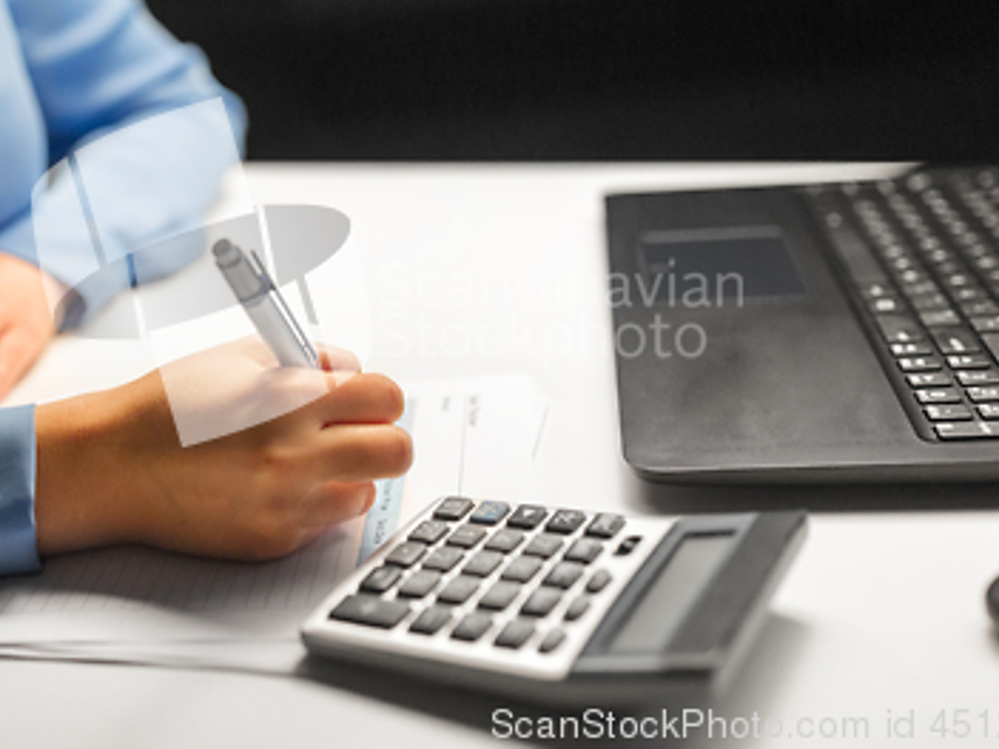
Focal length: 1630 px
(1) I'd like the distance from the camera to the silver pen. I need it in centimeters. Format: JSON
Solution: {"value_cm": 54.9}
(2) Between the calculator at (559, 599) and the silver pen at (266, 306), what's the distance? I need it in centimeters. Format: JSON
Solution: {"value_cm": 13.7}
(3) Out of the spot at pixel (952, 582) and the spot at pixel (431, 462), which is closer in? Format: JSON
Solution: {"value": "spot at pixel (952, 582)"}
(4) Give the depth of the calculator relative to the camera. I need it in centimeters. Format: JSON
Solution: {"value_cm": 51.0}
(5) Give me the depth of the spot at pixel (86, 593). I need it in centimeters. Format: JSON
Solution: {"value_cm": 57.3}
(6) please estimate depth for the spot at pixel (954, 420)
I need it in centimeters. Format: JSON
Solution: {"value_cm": 58.9}
